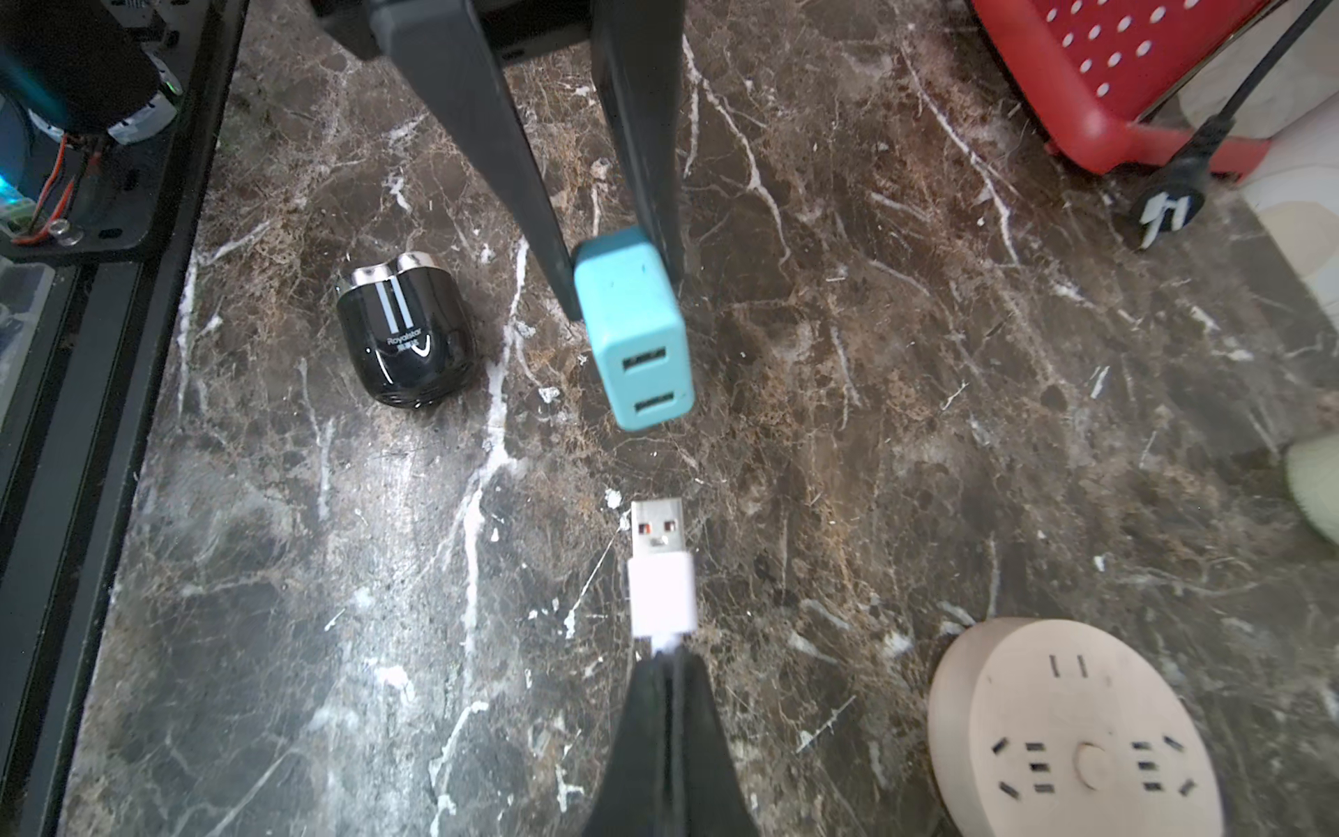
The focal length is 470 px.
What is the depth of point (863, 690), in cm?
21.2
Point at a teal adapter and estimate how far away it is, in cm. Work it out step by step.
Pixel: (630, 306)
Edges: (590, 341), (681, 315)
Size in the image = √((681 − 590)² + (341 − 315)²) = 95 px
Physical size ≈ 2.5 cm
Distance from the camera = focal length × physical size ÷ size in the image = 470 × 2.5 ÷ 95 = 12.4 cm
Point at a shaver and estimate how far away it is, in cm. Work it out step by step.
Pixel: (397, 303)
Edges: (384, 262), (431, 403)
Size in the image = √((431 − 384)² + (403 − 262)²) = 149 px
Physical size ≈ 6.8 cm
Distance from the camera = focal length × physical size ÷ size in the image = 470 × 6.8 ÷ 149 = 21.4 cm
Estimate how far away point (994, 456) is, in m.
0.26
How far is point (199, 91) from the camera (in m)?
0.29
